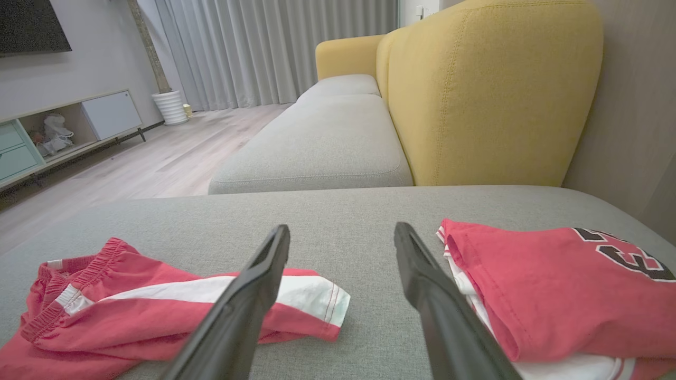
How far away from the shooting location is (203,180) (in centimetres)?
157.1

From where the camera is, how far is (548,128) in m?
0.49

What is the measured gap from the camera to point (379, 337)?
23.3cm

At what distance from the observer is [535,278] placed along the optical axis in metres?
0.22

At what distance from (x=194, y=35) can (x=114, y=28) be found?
962 millimetres

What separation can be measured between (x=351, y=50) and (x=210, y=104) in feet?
7.82

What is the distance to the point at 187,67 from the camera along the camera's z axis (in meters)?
3.54

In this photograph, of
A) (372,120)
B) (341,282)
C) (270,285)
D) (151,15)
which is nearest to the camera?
(270,285)

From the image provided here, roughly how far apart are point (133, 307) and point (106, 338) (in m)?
0.03

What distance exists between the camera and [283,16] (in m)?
3.16

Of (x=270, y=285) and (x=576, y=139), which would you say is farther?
(x=576, y=139)

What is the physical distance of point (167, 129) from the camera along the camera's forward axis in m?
2.96

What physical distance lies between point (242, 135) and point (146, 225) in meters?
2.16

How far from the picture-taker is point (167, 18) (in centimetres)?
323.4

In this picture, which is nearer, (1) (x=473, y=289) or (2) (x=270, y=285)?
(2) (x=270, y=285)

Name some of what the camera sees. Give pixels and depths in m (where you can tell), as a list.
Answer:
- white ribbed pot [170, 106]: 3.059 m
- low cabinet [64, 127]: 2.035 m
- long sofa [317, 132]: 0.852 m
- dark screen [32, 24]

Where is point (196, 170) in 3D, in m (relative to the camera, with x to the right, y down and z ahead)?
(-0.958, -0.276, 1.743)

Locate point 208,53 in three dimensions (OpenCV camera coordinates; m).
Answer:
(-1.742, -2.122, 3.427)
